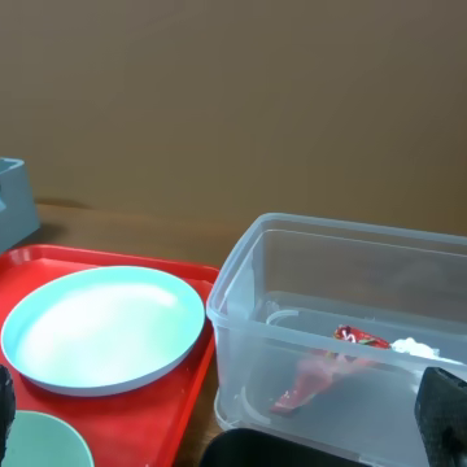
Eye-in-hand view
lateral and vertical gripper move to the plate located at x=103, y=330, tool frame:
left 109 millimeters and down 180 millimeters
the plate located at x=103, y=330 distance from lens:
400 millimeters
